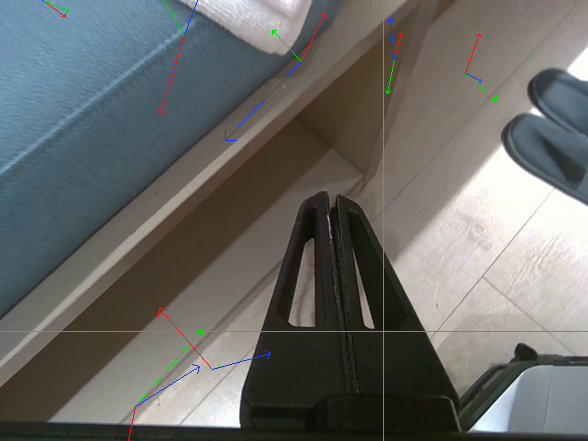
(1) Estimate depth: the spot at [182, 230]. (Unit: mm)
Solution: ~624mm
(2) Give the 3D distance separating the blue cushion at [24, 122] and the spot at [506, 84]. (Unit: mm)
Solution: ~838mm
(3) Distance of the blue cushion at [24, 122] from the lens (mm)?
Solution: ~185mm
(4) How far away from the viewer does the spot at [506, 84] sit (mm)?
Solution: ~782mm
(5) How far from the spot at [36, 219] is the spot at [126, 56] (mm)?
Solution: ~97mm
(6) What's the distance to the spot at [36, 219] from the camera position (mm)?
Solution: ~208mm
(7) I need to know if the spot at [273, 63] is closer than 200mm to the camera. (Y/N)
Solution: N
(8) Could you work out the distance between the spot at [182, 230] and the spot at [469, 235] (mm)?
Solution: ~484mm
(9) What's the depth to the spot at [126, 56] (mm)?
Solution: ~198mm
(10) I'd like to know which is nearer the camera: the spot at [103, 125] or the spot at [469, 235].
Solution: the spot at [103, 125]
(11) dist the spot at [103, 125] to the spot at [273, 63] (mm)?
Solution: ~123mm
